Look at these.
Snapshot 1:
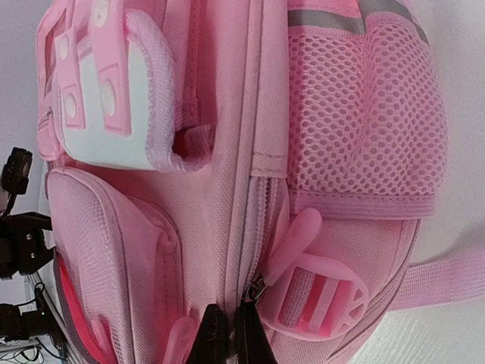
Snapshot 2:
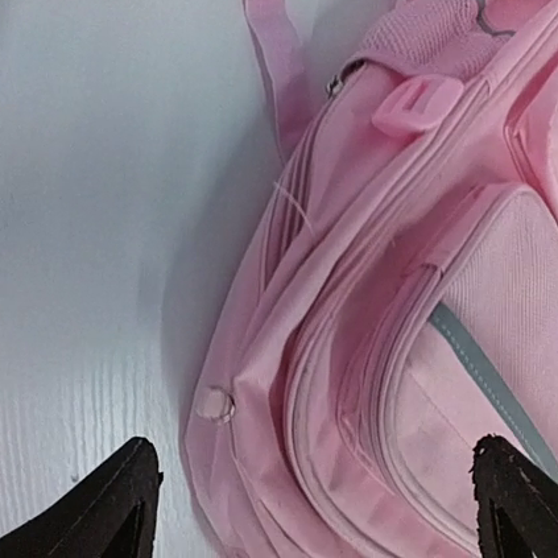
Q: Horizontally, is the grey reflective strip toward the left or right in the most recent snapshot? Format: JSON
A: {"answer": "right"}
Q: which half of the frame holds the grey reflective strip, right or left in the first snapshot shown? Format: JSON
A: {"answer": "right"}
